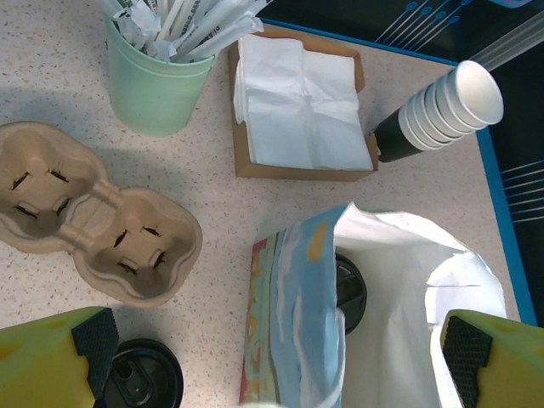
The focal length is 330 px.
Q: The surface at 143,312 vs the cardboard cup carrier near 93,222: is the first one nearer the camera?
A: Nope.
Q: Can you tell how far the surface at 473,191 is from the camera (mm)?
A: 666 mm.
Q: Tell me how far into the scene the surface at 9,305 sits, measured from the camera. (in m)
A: 0.332 m.
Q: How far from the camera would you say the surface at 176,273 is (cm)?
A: 32.5 cm.
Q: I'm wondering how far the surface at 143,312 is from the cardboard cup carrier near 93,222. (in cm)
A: 13.3 cm.
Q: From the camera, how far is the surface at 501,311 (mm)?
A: 247 mm.
